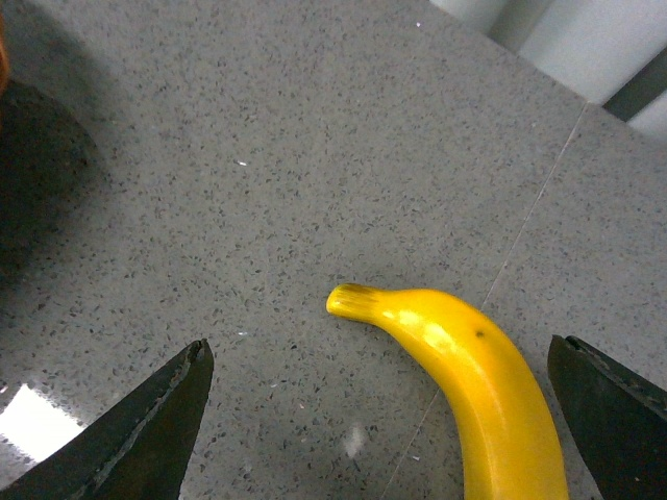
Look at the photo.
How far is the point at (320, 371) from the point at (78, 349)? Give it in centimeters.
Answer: about 11.3 cm
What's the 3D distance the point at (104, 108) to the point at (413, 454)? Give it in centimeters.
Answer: about 25.1 cm
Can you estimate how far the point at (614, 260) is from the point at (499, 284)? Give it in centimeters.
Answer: about 8.1 cm
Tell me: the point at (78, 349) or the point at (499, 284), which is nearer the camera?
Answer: the point at (78, 349)
